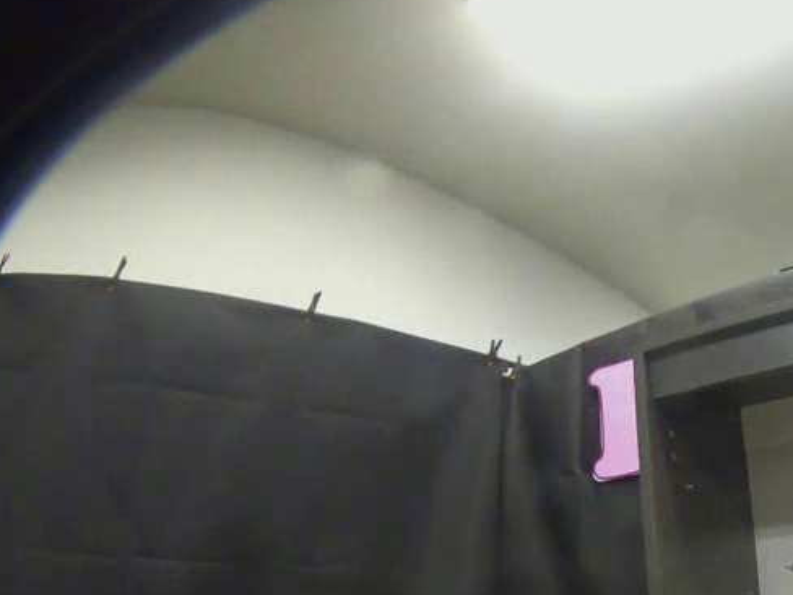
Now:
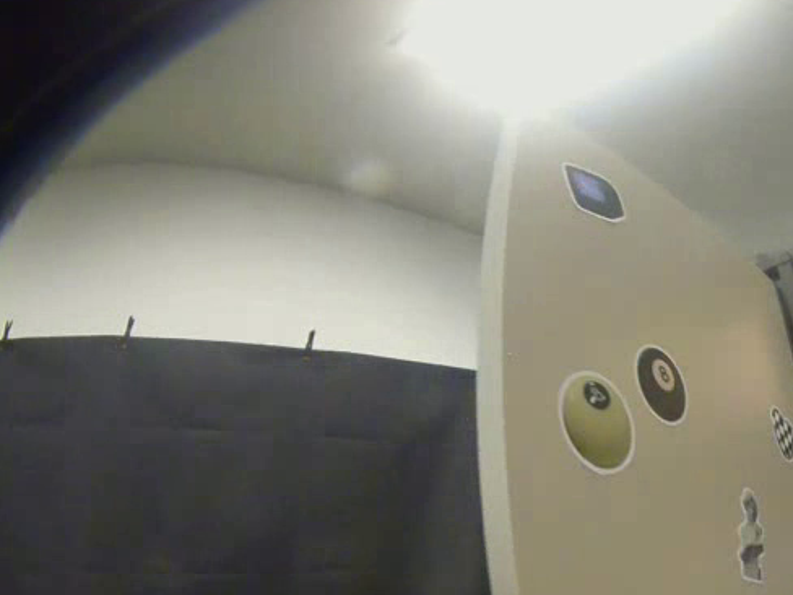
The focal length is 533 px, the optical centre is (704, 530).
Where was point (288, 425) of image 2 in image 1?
[282, 392]
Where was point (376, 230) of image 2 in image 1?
[393, 193]
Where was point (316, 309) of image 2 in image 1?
[318, 270]
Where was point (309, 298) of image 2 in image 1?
[311, 258]
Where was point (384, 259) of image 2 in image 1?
[398, 225]
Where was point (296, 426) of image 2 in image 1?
[291, 395]
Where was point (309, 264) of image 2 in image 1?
[320, 220]
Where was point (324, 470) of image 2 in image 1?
[319, 448]
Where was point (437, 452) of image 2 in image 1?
[445, 438]
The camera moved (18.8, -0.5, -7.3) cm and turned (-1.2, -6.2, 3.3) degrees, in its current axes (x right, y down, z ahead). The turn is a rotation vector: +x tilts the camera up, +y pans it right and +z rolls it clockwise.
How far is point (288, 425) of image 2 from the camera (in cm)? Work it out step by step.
In image 1: (282, 392)
Lens distortion: too large to triangulate
Depth by eye ≈ 89.7 cm
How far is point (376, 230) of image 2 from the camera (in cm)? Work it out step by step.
In image 1: (393, 193)
Lens distortion: too large to triangulate
Depth by eye ≈ 120.1 cm
